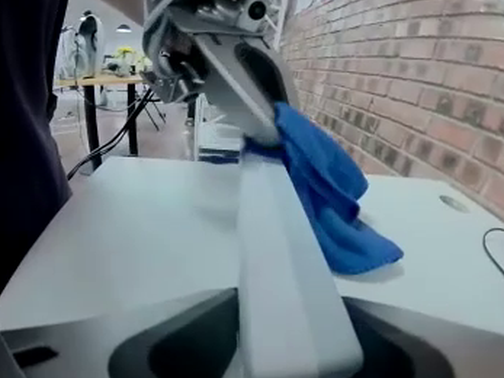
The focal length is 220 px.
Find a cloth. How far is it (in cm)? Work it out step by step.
Pixel: (326, 195)
Endpoints: (290, 105), (371, 271)
Apparent size = sqrt((371 - 290)**2 + (271 - 105)**2) = 185 px
Real size ~ 14.0 cm
Depth = focal length * real size / apparent size = 220 * 14.0 / 185 = 16.6 cm
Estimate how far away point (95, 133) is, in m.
1.358
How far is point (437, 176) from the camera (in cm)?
44.3
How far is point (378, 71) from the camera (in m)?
0.631
